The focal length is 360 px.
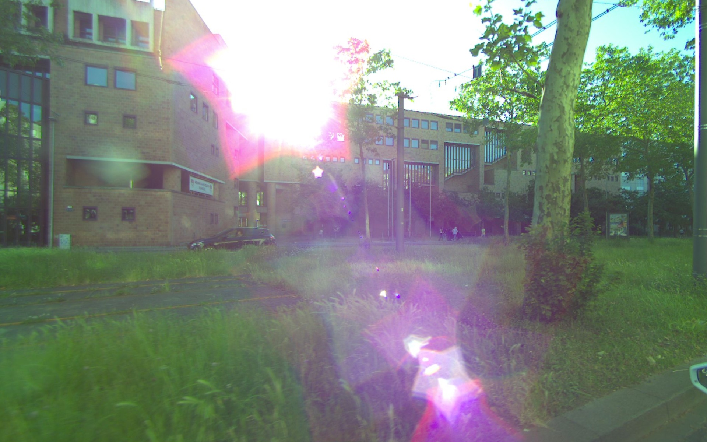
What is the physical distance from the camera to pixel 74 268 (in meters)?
9.36

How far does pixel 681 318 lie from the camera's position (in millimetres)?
4831

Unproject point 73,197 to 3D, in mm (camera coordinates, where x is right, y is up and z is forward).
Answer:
(-20069, 1794, 25748)

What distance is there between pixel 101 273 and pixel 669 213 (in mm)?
75245

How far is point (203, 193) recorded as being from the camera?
34.2 metres

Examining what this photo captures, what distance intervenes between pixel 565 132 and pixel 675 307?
2935mm

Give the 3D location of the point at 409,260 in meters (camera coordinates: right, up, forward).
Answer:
(1.86, -1.23, 12.69)

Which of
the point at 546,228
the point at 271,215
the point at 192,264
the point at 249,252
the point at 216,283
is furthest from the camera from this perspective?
the point at 271,215

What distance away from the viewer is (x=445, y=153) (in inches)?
2565

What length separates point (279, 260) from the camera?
470 inches

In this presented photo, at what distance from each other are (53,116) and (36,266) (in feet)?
73.5

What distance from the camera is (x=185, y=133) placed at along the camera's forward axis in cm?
3041

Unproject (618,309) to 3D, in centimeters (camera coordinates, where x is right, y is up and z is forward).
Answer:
(384, -121, 531)

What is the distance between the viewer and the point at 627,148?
120 feet

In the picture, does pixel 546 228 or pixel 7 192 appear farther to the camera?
pixel 7 192

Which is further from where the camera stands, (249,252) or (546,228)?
(249,252)

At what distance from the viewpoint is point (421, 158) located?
2458 inches

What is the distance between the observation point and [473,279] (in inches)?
367

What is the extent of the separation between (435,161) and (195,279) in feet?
193

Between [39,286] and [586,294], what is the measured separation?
34.2 feet

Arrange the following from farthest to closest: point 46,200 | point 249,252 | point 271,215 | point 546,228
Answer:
point 271,215
point 46,200
point 249,252
point 546,228

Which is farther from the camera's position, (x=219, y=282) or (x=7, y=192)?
(x=7, y=192)

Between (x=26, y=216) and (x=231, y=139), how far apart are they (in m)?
21.8
